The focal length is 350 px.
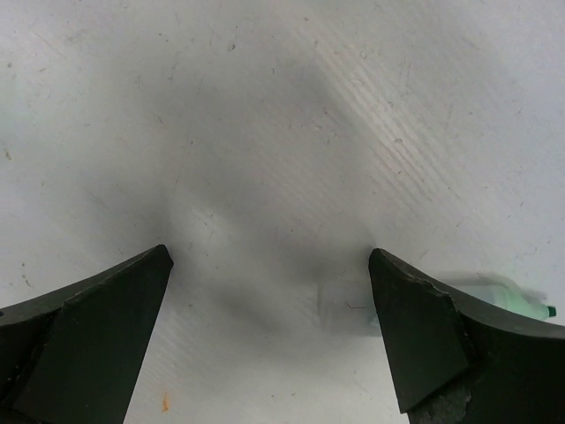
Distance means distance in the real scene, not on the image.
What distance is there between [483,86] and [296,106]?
7.0 centimetres

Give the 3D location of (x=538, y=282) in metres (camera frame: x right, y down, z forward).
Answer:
(0.115, 0.029, 0.154)

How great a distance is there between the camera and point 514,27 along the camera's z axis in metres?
0.121

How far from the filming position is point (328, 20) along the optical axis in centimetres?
12.1

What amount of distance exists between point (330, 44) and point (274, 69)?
0.072 feet

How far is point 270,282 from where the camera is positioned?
0.154m

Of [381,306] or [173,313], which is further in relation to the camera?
[173,313]

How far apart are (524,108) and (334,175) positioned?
0.076 metres

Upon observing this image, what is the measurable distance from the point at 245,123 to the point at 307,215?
0.146 feet

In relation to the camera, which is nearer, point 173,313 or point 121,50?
point 121,50

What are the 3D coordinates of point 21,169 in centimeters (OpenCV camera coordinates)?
(-10.5, -1.9, 13.8)

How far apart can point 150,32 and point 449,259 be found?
0.487ft

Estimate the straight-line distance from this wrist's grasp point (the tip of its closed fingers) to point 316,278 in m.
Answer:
0.024

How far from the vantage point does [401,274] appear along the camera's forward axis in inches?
4.40

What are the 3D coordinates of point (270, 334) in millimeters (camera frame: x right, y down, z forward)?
(-6, 55, 163)

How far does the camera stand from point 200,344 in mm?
165

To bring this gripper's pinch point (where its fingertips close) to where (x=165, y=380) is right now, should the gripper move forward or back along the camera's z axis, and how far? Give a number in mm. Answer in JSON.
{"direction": "forward", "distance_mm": 23}

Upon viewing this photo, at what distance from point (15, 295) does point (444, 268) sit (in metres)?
0.194

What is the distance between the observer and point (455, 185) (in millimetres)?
140

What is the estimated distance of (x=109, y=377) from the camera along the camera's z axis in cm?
10.1

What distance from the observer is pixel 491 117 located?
0.430ft

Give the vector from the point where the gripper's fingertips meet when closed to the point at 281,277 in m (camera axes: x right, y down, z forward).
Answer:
(0.006, 0.010, 0.004)

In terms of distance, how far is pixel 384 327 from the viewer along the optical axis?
0.130 meters

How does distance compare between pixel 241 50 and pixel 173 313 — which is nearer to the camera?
pixel 241 50

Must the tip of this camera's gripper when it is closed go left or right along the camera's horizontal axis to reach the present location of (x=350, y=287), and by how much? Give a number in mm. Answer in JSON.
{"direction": "right", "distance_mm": 37}
